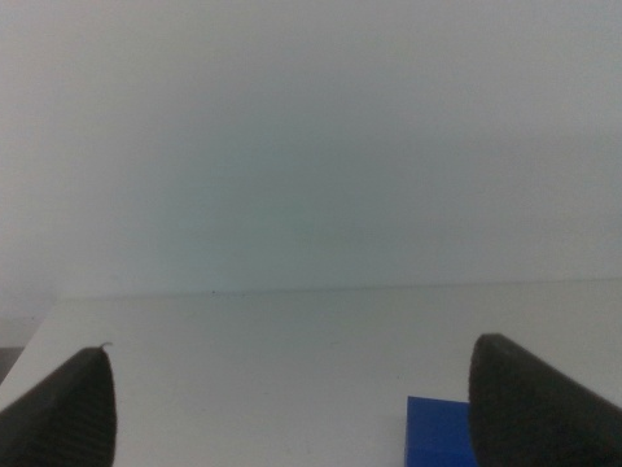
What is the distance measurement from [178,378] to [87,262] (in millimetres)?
199

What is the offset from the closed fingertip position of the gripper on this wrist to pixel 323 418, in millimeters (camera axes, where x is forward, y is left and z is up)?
(334, -13, -111)

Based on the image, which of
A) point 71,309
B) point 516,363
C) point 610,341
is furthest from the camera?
point 71,309

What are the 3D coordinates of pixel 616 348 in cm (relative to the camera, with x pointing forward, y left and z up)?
(55.7, -27.7, -10.4)

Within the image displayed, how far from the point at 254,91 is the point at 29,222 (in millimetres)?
273

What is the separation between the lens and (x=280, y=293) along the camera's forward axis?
0.66m

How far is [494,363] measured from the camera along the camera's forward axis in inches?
4.23

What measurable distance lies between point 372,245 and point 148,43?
12.19 inches

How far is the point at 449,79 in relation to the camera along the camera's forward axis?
591 millimetres

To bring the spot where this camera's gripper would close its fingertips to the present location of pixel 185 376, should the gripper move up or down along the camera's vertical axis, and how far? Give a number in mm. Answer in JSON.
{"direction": "down", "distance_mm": 93}

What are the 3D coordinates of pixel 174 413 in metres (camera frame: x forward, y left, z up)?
(0.454, 0.107, -0.141)

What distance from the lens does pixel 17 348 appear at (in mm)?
603

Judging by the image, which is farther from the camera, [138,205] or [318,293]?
[318,293]

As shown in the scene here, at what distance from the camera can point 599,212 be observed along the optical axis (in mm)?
659

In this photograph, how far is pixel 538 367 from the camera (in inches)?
3.99

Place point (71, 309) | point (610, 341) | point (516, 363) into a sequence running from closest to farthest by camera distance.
point (516, 363)
point (610, 341)
point (71, 309)

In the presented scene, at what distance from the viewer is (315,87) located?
0.58 metres

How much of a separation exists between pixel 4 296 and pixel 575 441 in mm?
661

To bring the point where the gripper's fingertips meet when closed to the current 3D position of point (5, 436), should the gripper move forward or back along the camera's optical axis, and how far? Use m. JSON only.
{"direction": "back", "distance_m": 0.038}

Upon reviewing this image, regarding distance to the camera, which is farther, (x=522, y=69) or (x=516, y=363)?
(x=522, y=69)

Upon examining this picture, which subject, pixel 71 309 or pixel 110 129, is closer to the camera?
pixel 110 129

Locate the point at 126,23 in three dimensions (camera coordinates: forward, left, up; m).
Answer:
(0.540, 0.172, 0.196)

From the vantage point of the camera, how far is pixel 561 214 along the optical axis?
656 millimetres

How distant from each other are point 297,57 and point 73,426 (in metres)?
0.51

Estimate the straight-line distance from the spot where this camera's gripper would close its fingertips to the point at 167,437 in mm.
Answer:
346

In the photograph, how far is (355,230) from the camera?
0.64 m

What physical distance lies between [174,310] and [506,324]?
1.104ft
